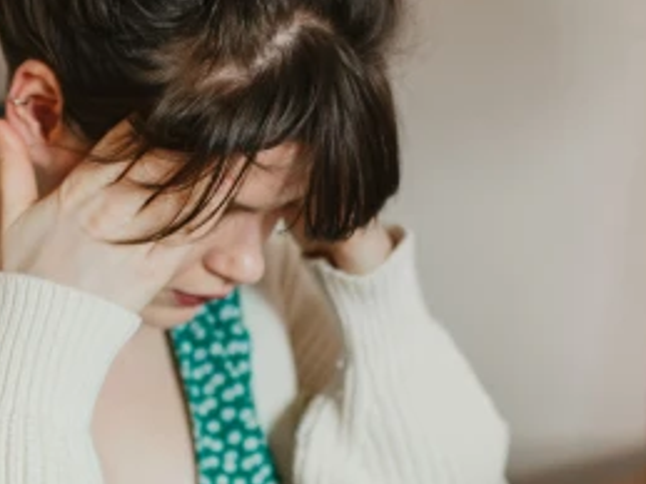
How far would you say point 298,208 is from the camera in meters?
0.89

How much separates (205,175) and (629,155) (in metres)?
0.53

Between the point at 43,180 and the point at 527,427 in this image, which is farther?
the point at 527,427

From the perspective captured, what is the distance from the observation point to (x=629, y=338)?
1.29 meters

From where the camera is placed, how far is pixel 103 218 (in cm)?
84

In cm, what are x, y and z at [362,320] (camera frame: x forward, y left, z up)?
(101, -3, -5)

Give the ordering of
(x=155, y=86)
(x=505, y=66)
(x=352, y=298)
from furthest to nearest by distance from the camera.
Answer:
(x=505, y=66), (x=352, y=298), (x=155, y=86)

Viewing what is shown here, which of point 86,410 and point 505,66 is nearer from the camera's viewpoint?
point 86,410

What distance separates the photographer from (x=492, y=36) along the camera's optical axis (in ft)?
4.20

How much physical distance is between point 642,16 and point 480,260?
0.26 meters

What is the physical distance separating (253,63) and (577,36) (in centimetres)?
49

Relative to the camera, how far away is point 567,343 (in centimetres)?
132

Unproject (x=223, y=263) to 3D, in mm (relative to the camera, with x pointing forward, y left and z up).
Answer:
(893, 59, -13)

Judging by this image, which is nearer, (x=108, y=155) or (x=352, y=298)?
(x=108, y=155)

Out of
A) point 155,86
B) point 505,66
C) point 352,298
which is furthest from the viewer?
point 505,66

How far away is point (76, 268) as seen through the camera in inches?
33.2

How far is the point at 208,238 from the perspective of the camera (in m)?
0.87

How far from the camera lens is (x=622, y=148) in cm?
125

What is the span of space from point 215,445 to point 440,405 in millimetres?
155

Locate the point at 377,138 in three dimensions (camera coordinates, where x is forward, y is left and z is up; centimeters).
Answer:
(87, -3, 6)

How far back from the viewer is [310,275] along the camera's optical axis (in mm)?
1092

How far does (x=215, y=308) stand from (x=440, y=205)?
346 mm

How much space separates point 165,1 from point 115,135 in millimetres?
87
